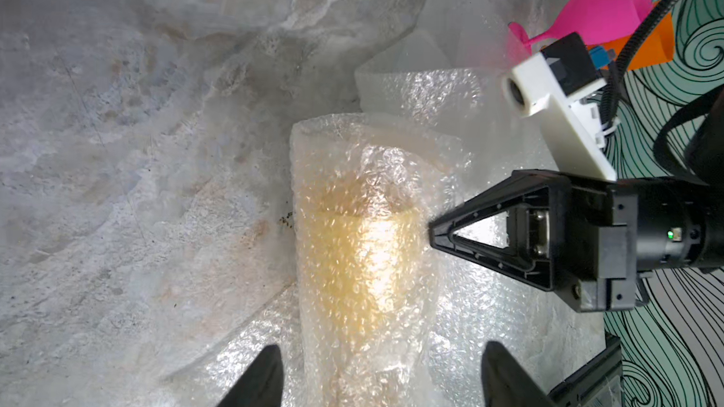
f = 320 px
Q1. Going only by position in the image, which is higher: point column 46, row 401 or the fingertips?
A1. the fingertips

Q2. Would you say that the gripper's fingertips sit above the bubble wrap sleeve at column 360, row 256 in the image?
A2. no

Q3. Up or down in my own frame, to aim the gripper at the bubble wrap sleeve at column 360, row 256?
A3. down

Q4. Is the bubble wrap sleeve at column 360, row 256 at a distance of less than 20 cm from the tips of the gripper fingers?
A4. yes

